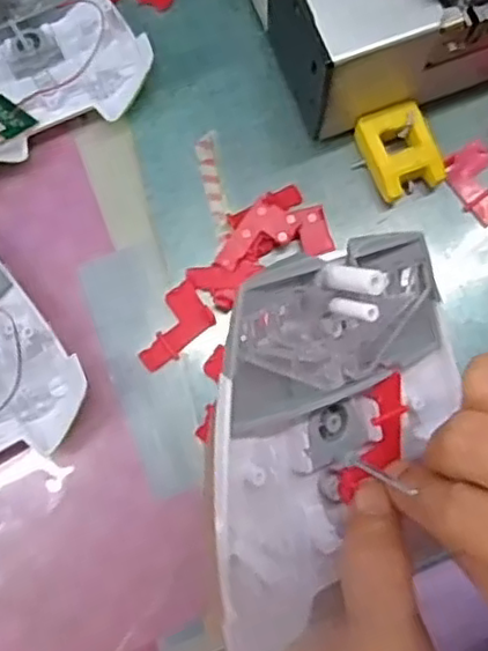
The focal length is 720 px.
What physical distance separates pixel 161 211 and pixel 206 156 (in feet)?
0.110

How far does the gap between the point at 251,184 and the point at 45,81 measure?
0.361 feet

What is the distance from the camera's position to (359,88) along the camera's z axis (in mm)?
313

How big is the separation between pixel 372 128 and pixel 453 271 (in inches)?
2.94

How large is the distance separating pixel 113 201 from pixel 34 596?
16.7 cm

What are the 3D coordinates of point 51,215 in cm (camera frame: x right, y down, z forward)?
(-8.9, -5.3, 33.0)

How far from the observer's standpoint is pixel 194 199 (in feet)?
1.079

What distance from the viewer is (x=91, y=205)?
0.332 meters

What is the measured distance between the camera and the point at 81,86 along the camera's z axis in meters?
0.323

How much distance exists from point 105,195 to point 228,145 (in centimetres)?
6.2

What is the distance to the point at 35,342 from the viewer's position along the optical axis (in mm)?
300

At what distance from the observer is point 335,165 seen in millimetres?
332

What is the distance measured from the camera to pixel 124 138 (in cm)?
33.4

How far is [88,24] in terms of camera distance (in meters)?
0.329

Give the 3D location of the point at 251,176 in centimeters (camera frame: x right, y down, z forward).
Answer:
(0.4, -7.2, 32.9)

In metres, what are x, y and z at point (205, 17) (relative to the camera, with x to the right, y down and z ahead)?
(-0.020, -0.156, 0.340)

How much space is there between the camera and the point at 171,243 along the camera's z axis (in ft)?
1.067
